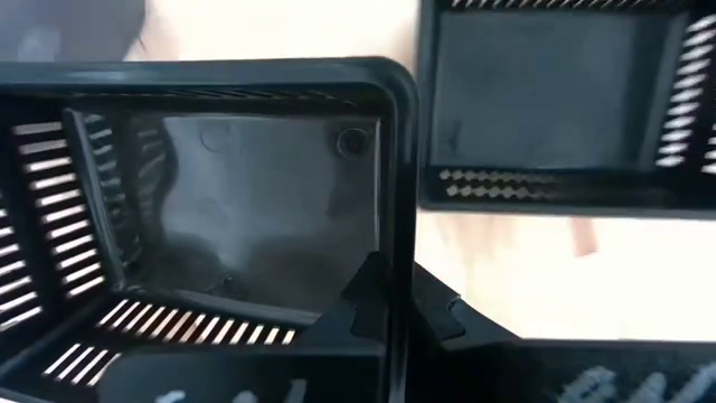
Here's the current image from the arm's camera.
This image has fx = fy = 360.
Looking at this photo, what's the depth of the surface at (x=330, y=47), in centimeters? Depth: 21.0 cm.
Looking at this photo, what's the depth of the surface at (x=502, y=104), in centimeters? Depth: 21.0 cm.
Looking at this photo, what's the depth of the surface at (x=572, y=123), in centimeters? Depth: 20.9 cm.
Looking at this photo, what's the depth of the surface at (x=630, y=133), in centimeters? Depth: 20.8 cm.
Looking at this photo, what's the depth of the surface at (x=179, y=48), in centimeters? Depth: 21.5 cm.
Looking at this photo, what's the depth of the surface at (x=20, y=175), in centimeters? Depth: 14.7 cm.
